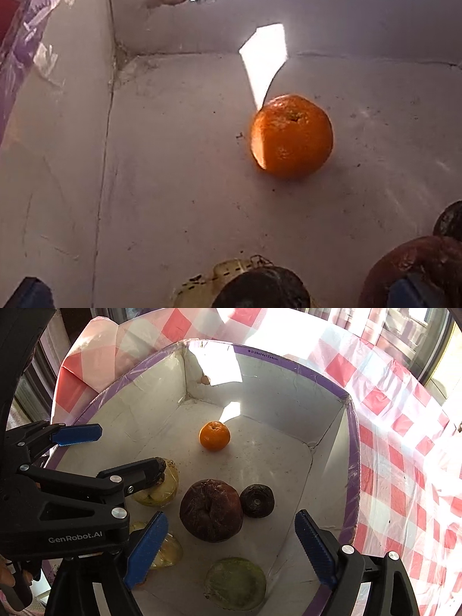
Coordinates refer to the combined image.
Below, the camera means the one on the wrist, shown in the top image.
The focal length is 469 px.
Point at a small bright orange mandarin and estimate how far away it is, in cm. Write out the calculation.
Position in the image: (292, 134)
Edges: (291, 94), (291, 180)
Span in the image = 180 − 94 = 86 px
Actual span ≈ 4.2 cm
Depth = focal length × actual span ÷ span in the image = 469 × 4.2 ÷ 86 = 22.9 cm
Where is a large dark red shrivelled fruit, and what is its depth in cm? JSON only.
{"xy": [455, 279], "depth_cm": 15.7}
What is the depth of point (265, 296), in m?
0.151
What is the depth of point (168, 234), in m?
0.223
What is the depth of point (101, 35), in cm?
22.1
